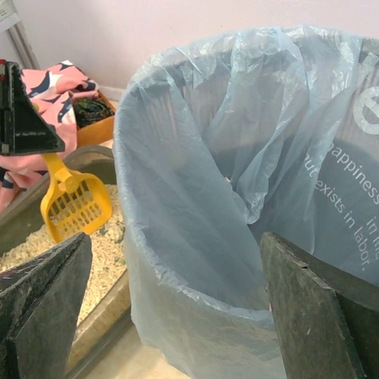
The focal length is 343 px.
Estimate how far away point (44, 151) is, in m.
0.418
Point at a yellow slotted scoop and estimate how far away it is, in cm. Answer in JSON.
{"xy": [75, 207], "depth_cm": 47.8}
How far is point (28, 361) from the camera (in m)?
0.088
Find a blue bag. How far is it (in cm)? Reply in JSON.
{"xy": [325, 158], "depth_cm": 32.5}
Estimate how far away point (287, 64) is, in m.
0.288
